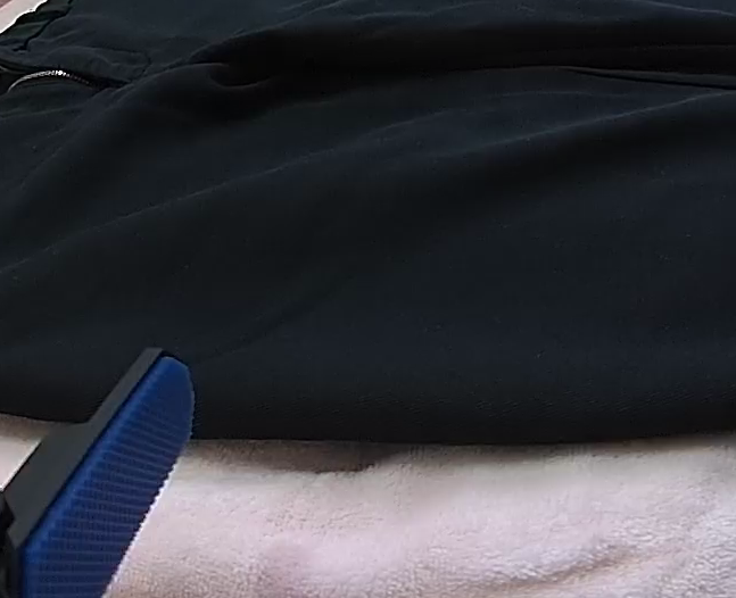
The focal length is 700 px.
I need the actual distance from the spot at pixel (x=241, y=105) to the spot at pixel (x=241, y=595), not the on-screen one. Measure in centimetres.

It's about 21.6 centimetres.

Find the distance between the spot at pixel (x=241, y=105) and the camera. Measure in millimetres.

Around 296 millimetres.

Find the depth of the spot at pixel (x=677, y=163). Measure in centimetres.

Its depth is about 21.4 centimetres.

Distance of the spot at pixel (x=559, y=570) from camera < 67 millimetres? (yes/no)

No.

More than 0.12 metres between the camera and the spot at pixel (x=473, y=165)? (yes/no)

Yes.

